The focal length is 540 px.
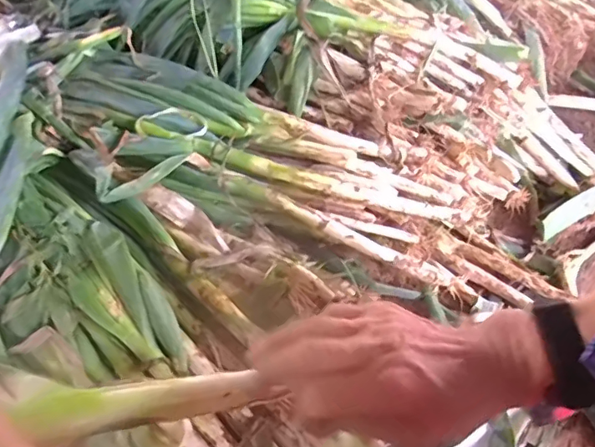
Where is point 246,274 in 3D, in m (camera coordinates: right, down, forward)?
(-0.073, 0.074, 0.779)

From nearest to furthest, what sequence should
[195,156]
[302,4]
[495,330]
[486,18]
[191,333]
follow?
[495,330], [191,333], [195,156], [302,4], [486,18]

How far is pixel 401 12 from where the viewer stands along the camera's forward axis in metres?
1.089

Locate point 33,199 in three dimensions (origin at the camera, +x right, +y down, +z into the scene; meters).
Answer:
(-0.345, -0.031, 0.702)

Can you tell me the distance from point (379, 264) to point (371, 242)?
58 millimetres

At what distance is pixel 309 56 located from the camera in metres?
0.980

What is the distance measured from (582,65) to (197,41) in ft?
3.432

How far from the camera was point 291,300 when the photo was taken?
2.413 feet

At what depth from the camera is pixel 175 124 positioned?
91.1 centimetres

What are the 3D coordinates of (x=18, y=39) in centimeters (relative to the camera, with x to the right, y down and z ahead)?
(-53.4, -35.1, 102.9)

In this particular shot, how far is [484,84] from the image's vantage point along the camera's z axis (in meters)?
1.059

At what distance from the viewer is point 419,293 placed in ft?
3.087

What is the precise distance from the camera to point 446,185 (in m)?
1.009

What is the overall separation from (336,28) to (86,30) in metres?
0.496

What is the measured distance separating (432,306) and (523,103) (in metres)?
0.509

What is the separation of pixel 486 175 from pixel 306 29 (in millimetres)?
447

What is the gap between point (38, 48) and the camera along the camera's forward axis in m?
1.048

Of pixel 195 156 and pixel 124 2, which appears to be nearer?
pixel 195 156

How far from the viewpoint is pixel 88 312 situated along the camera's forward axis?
2.149 ft

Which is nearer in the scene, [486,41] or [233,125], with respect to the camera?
[233,125]

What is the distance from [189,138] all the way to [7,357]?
436 mm

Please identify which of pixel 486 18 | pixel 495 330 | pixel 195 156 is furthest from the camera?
pixel 486 18

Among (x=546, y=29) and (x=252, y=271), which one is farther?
(x=546, y=29)
